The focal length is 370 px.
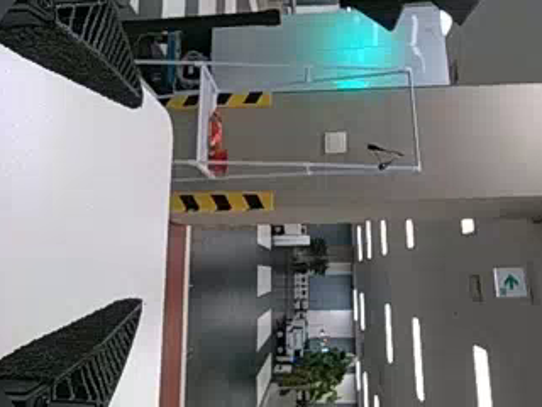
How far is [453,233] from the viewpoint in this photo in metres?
4.331

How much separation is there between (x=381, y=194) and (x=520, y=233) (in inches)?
64.74

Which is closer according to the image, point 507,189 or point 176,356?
point 507,189

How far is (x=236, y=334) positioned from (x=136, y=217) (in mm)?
4736

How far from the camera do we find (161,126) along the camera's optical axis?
0.557 m

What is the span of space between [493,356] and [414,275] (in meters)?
2.786

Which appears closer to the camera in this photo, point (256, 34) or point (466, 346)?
point (256, 34)

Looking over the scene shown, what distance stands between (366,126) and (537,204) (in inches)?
43.99

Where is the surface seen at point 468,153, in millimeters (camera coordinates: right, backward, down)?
(1115, -2003, -283)

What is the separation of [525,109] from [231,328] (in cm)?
387.3

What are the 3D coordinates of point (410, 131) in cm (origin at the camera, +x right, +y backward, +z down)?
(80.9, -207.3, -41.7)

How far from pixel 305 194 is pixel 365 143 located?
1.488ft

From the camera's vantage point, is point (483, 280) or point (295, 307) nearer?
point (483, 280)

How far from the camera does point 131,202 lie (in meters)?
0.463

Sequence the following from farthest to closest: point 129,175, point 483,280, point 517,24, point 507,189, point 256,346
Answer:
point 256,346 > point 483,280 > point 517,24 > point 507,189 > point 129,175

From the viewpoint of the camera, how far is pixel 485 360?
3.505 metres

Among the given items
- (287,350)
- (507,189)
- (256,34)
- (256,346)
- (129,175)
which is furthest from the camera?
(287,350)

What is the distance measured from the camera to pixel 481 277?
3569mm

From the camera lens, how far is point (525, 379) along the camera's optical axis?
2.819 meters

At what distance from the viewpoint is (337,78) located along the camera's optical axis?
6.808 feet

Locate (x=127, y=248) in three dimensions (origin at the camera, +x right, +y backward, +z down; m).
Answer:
(-0.173, -0.455, 0.054)

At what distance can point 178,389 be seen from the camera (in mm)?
2900

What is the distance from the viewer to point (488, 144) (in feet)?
6.553
